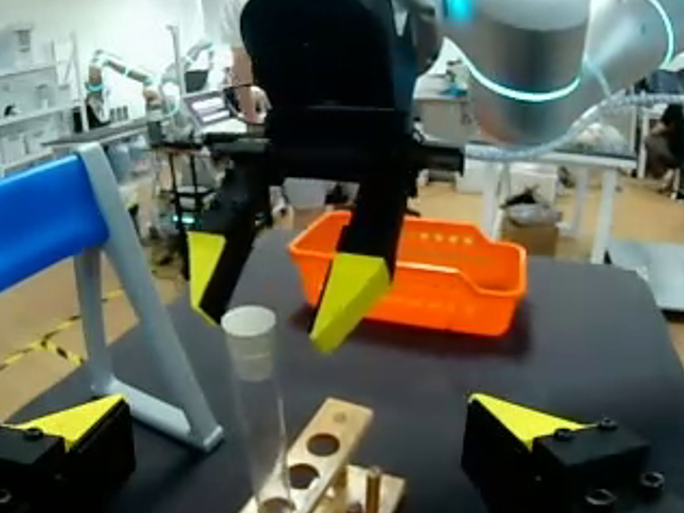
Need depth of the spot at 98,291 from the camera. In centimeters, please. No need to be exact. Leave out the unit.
38
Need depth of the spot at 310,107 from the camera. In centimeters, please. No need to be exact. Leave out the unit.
22
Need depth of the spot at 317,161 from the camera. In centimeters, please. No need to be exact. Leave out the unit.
22
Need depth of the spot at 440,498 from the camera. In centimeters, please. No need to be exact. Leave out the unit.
33
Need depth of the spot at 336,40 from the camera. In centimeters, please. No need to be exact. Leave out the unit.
18
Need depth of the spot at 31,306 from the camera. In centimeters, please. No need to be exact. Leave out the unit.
208
